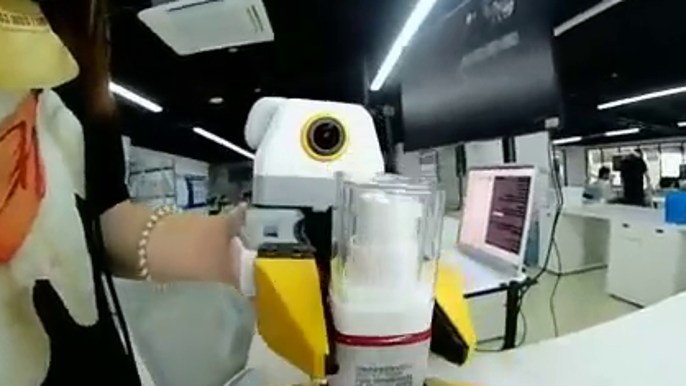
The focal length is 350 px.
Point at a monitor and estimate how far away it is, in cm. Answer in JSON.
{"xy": [498, 204], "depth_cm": 80.9}
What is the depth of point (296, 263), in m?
0.118
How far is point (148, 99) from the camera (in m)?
3.994
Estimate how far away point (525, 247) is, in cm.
68.3
